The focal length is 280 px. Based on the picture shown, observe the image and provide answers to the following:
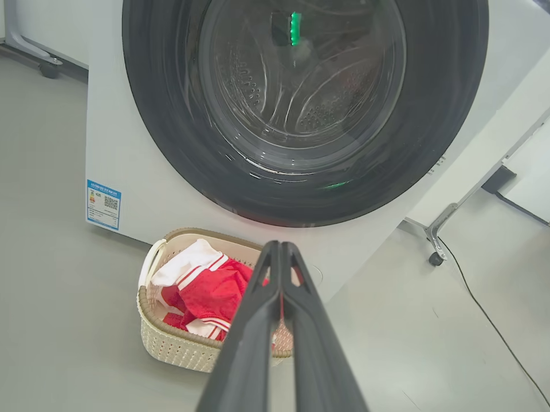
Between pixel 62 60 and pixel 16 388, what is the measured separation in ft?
3.025

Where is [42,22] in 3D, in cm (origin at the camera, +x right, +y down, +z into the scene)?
(-69.9, -55.4, 79.3)

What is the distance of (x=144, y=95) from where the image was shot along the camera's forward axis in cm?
35.0

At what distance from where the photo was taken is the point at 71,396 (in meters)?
0.365

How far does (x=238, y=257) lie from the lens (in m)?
0.511

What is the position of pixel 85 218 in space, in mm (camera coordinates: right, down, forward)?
(-365, 25, 539)

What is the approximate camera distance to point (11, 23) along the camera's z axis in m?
0.782

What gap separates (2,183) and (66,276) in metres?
0.229

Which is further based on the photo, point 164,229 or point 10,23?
point 10,23

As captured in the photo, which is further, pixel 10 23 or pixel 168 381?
pixel 10 23

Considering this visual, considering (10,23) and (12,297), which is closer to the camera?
(12,297)

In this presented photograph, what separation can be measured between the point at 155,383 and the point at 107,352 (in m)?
0.086

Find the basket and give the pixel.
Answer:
(173,343)

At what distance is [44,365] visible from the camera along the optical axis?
370 millimetres

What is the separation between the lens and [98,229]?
539mm

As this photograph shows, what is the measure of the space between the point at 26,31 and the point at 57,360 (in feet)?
3.228

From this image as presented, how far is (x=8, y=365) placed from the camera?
0.350 metres

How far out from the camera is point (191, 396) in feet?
1.429
